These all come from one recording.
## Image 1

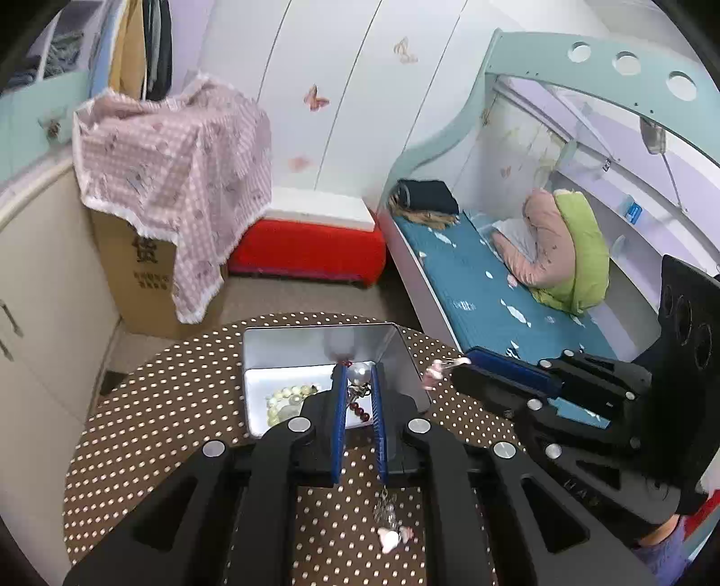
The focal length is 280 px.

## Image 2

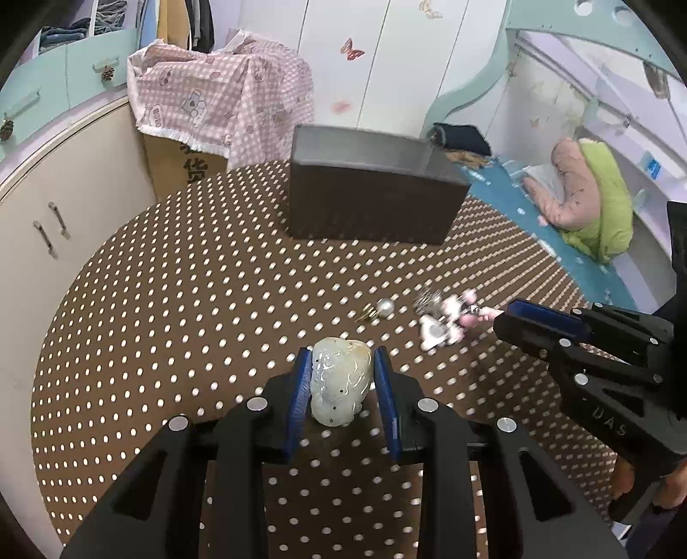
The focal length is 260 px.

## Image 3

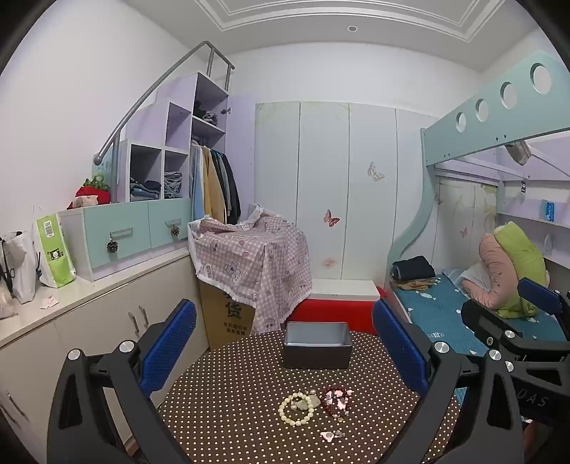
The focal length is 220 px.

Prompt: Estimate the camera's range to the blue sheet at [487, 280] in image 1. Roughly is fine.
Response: 46 inches

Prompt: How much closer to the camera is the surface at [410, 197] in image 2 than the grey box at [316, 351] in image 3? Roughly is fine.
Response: 8 inches

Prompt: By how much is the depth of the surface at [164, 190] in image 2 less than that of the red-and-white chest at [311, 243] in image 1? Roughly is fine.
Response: 17 inches

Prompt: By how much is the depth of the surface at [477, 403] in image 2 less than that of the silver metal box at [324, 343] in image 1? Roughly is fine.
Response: 5 inches

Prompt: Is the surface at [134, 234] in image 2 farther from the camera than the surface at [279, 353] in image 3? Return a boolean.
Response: false

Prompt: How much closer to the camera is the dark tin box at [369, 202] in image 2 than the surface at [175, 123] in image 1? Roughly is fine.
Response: 11 inches

